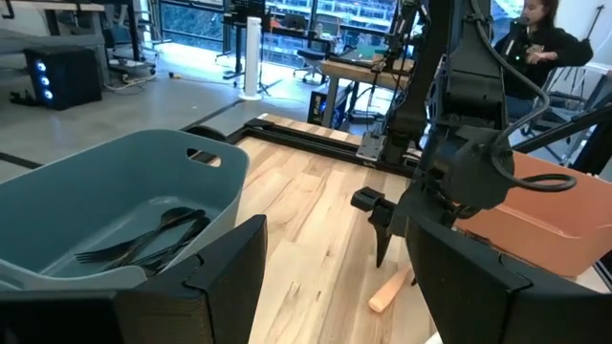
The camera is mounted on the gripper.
I'd like to know the vertical offset, gripper frame, from my fingers' line to the orange handle at x=385, y=294.
Down: 8.7 inches
Which way, and how far, should the hand shift sideways to be centered on the orange handle at x=385, y=294?
Right: 3.4 inches
Still short of the rounded teal plastic bin at x=79, y=205 after the jaws advance 14 inches straight ahead?
Nope
